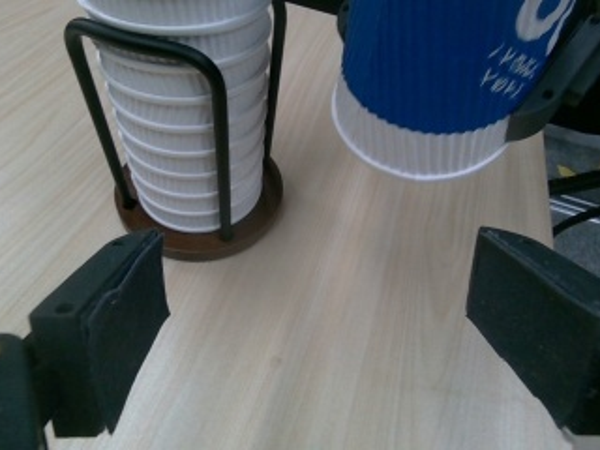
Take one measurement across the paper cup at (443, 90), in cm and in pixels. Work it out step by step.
True size ≈ 6.2 cm
Opposite edges: (336, 90), (527, 90)
Size in pixels = 527 − 336 = 191 px
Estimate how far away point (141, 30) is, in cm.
14.5
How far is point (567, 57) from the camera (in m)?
0.129
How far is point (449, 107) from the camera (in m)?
0.123
